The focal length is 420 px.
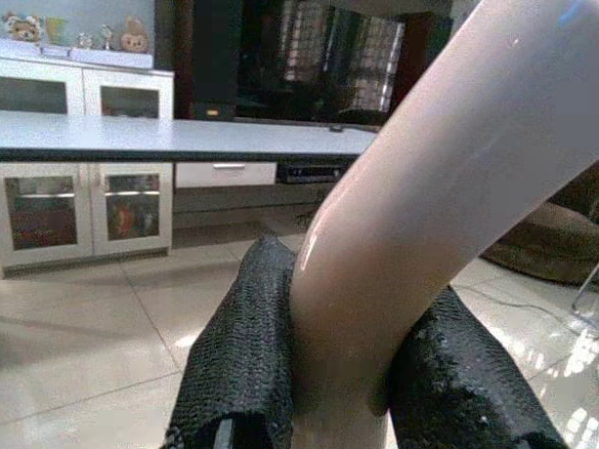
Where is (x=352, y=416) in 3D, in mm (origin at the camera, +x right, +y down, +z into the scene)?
(9, 34, 73)

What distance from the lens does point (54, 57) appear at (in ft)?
4.37

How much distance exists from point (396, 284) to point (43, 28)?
73.90 inches

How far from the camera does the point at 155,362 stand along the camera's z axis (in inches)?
44.79

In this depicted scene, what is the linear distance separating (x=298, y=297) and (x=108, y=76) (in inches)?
63.00

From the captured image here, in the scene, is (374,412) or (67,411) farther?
(67,411)

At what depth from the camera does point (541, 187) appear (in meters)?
0.06

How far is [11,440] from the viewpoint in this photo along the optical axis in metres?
0.89

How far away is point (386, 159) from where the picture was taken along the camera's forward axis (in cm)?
6.2

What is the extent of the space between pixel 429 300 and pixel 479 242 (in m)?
0.01

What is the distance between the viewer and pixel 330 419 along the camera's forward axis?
0.237 ft

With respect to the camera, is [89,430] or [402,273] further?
[89,430]

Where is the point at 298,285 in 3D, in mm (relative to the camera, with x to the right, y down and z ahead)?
(0, 10, 68)

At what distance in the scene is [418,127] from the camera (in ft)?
0.20

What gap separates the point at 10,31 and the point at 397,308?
1848 mm

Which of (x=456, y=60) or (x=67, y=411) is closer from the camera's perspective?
(x=456, y=60)

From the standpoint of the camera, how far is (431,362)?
62mm

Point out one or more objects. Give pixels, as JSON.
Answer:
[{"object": "curved pale dustpan handle", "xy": [447, 178]}, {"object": "grey table", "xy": [151, 138]}]
